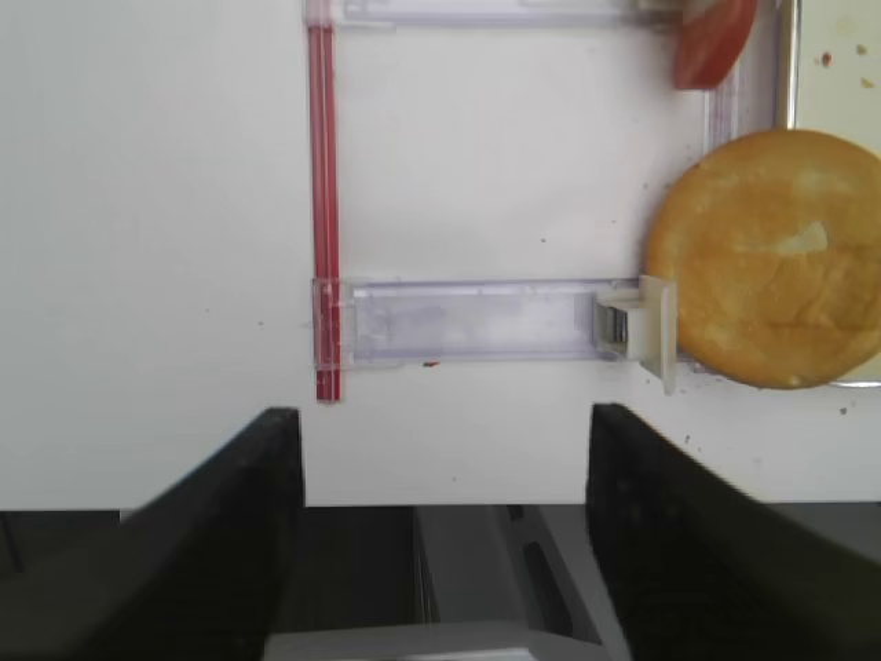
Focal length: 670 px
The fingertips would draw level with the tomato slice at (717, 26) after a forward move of 0.149 m.
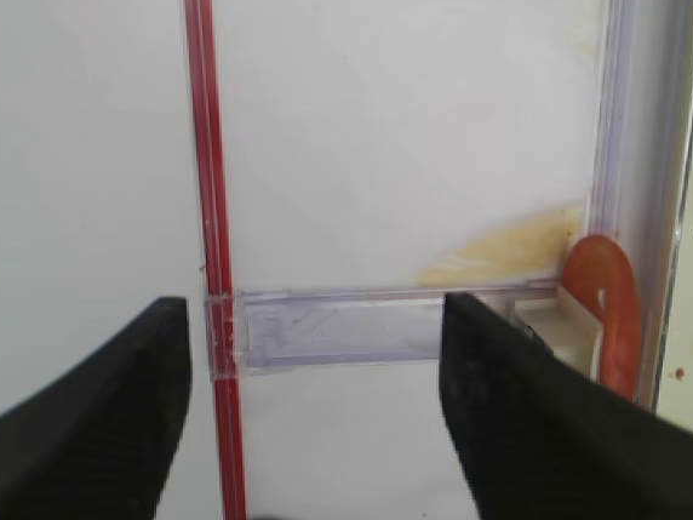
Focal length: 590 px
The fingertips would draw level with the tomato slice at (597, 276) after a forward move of 0.100 m.
